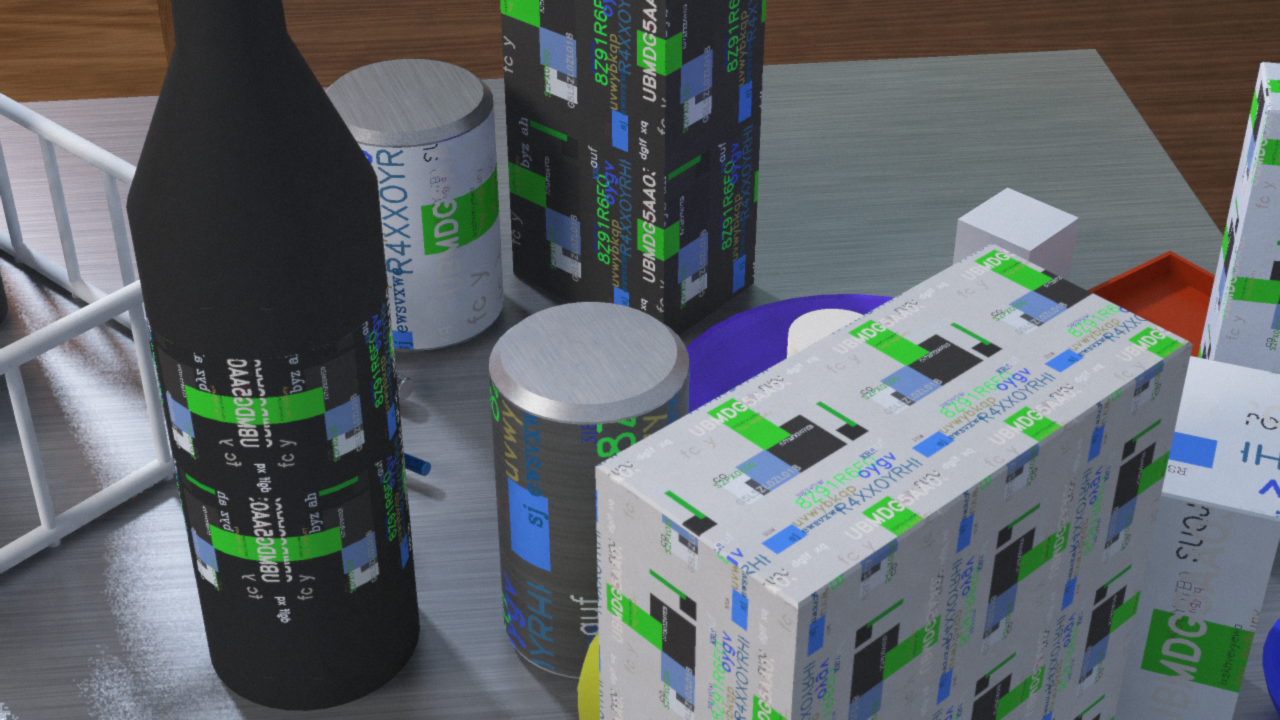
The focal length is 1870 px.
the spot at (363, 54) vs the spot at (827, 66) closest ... the spot at (827, 66)
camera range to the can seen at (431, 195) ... 774 mm
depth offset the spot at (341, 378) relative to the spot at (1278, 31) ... -2352 mm
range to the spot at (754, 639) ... 413 mm
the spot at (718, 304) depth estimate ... 849 mm
